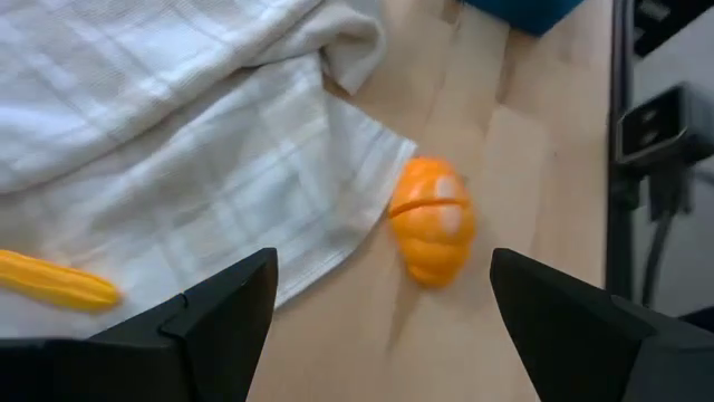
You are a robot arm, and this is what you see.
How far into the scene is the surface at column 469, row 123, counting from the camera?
25.0 cm
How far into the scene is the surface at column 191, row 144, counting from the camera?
18.7 cm
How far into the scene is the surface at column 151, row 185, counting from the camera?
17.8 cm
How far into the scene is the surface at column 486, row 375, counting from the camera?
19.1 cm
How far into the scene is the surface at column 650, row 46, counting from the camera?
59.5 cm
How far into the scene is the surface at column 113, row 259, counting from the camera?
16.5 cm
